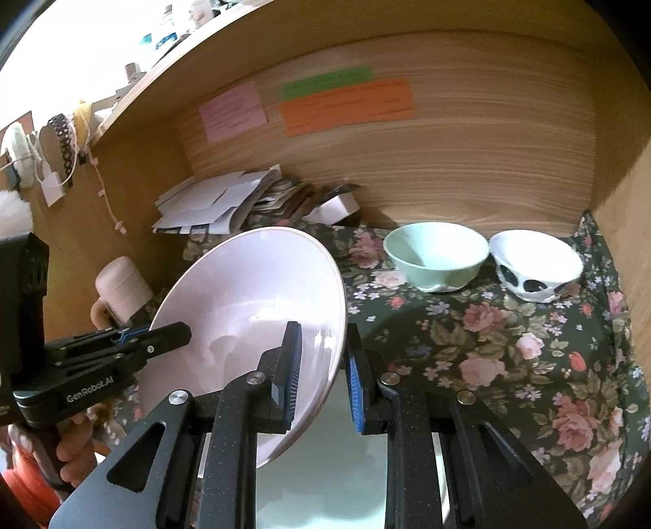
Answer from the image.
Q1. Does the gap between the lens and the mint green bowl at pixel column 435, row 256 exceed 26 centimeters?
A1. yes

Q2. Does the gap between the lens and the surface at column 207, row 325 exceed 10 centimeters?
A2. yes

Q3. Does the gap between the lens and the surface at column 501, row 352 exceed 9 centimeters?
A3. yes

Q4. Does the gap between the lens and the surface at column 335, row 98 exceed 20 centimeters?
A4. yes

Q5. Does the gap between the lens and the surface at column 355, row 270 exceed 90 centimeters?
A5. no

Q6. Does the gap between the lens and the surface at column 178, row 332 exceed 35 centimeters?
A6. no

